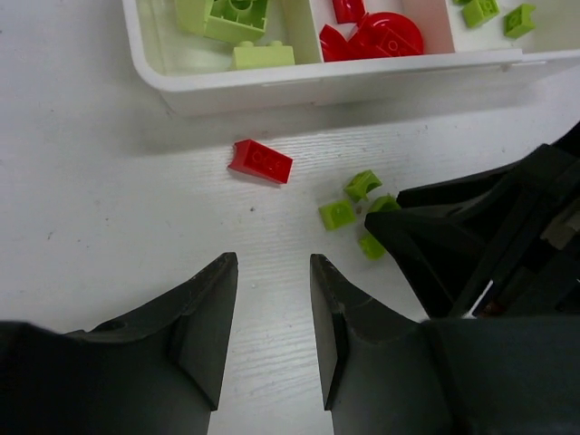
Question: Can you confirm the small green brick near (x=365, y=181) lies to the right of the end effector? Write 1 for yes and 0 for no.
Answer: 1

Question: How far in the gripper's pointing direction does the small green brick near (x=365, y=181) lie beyond the fingertips? Roughly is fine.
Answer: Along the tool axis, the small green brick near (x=365, y=181) sits beyond the tool tip by 3 inches.

Question: Is the gripper going to be short of the lime-green brick near (x=337, y=215) even after moving 1 inch in the direction it points? Write 1 for yes and 0 for no.
Answer: 1

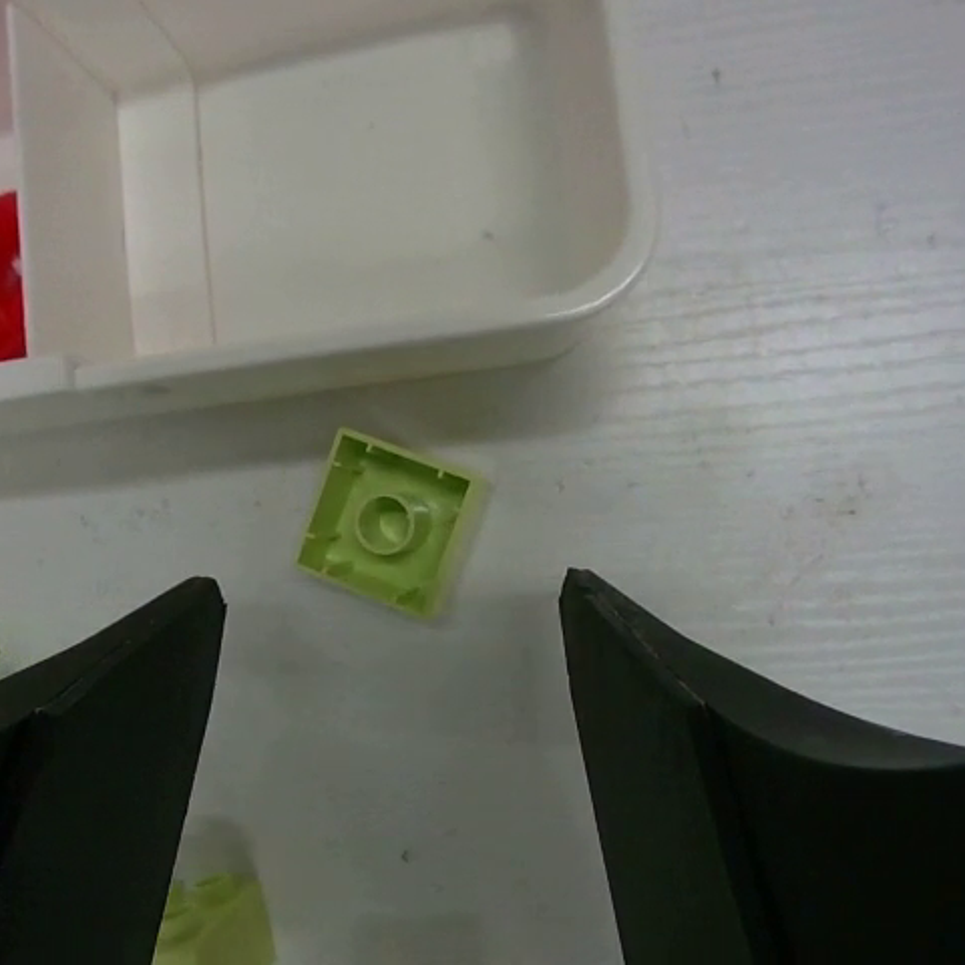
Question: Can you confirm the white tray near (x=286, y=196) lies to the right of the end effector? Write 1 for yes and 0 for no.
Answer: 0

Question: How far in the gripper's pointing direction does the white tray lie beyond the fingertips? Roughly is fine.
Answer: Along the tool axis, the white tray sits beyond the tool tip by 4 inches.

